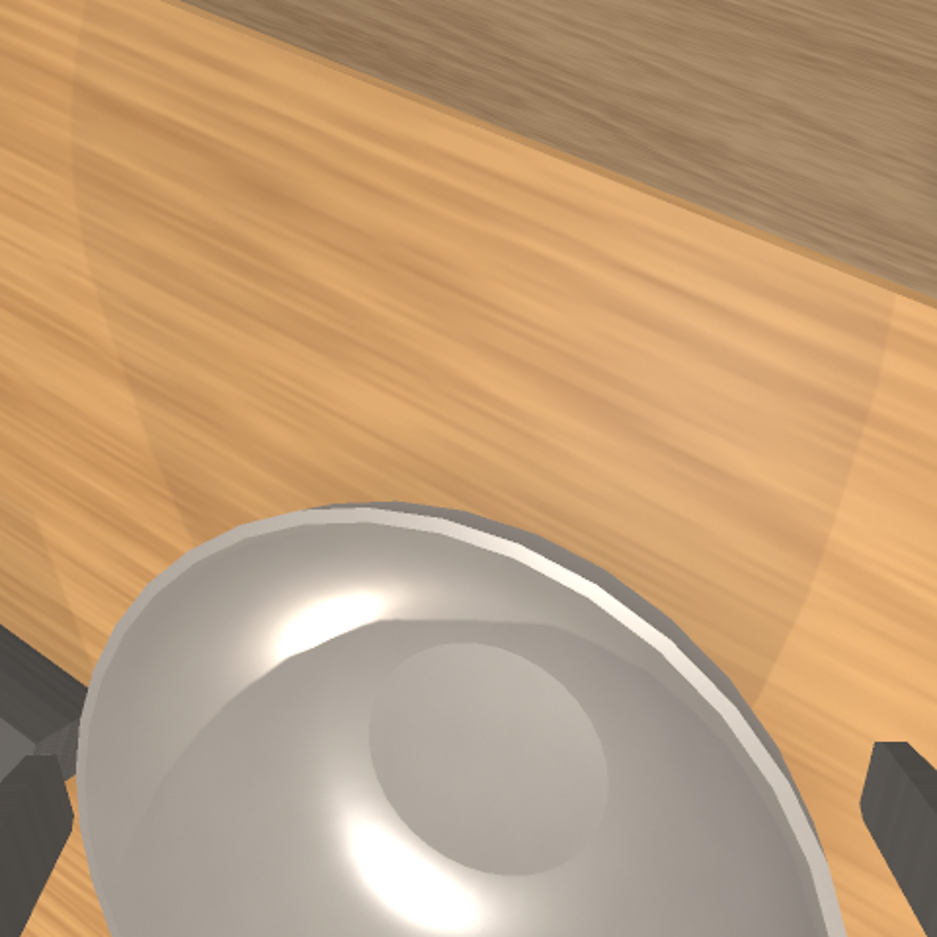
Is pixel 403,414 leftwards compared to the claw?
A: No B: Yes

B

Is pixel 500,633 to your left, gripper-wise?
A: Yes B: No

B

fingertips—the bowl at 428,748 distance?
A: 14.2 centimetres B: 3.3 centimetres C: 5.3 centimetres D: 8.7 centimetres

A

